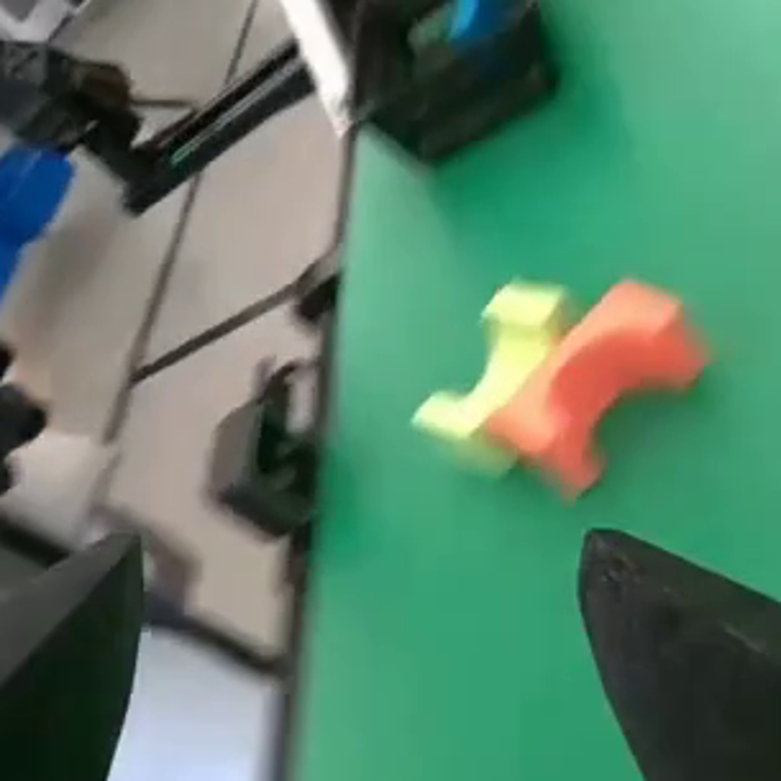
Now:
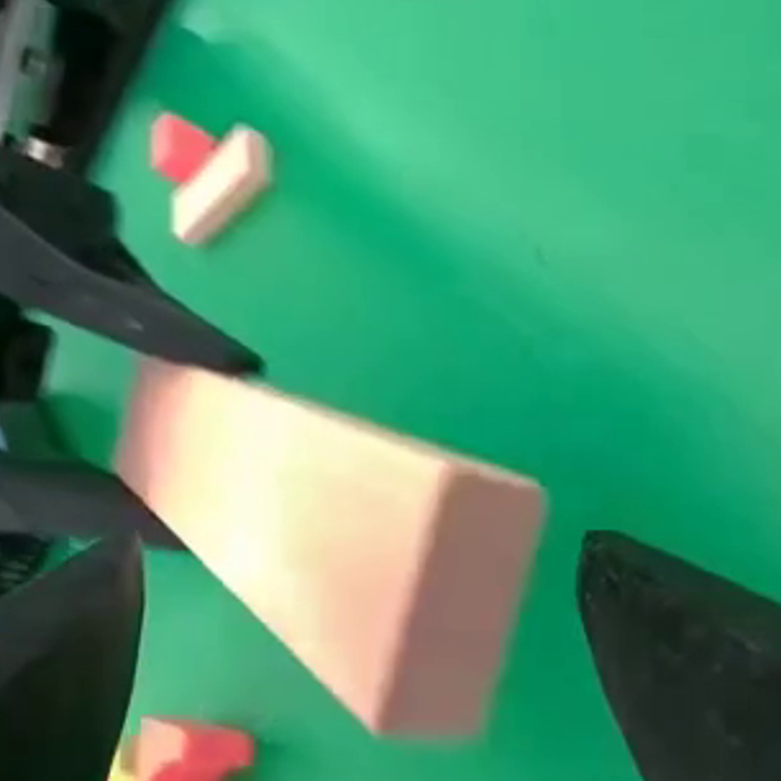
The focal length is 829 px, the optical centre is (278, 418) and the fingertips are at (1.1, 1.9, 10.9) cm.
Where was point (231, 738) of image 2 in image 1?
[688, 346]
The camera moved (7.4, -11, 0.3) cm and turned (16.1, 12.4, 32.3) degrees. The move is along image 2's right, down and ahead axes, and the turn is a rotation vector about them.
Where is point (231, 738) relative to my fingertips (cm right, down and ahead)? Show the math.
Match in image 1: (688, 346)
Lens distortion: small
Without the rotation = (688, 346) rotated by (-16.1, -12.4, -32.3) degrees = (456, 422)
Parallax in y = 422 - 738 = -316 px
Pixels from centre = 422 - 418 = 4 px
Depth = (focal length × move down - pixels from centre × move ahead) / parallax = (829 × (-11) - 4 × 0.3) / (-316) = (-9119 - 1.2) / (-316) = -9120.2 / (-316) = 28.9 cm
Right of the camera = (x - centre x) × depth / focal length = (231 - 278) × 28.9 / 829 = -1.6 cm
Down from the camera = (y - centre y) × depth / focal length = (738 - 418) × 28.9 / 829 = 11.2 cm
From the fingertips = (right, down, depth) - fingertips = (-1.6, 11.2, 28.9) - (1.1, 1.9, 10.9) = (-2.7, 9.3, 18.0) cm
Would the fingertips close on that exact spot? no
